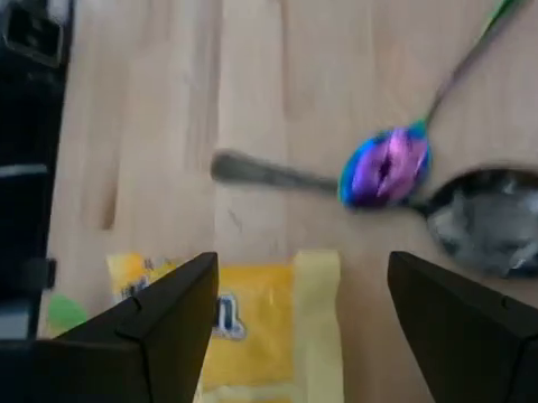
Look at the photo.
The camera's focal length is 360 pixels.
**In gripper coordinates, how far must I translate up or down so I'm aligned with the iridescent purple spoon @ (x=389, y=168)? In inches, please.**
Up by 0.8 inches.

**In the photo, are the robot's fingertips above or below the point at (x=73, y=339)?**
Above.

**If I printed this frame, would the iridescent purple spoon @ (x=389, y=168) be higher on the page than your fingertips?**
Yes.

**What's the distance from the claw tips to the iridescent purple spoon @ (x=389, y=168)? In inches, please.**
2.1 inches.

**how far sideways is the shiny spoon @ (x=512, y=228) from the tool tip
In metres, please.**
Right by 0.068 metres.

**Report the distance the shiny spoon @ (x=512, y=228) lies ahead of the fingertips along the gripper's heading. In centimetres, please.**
1.0 centimetres.

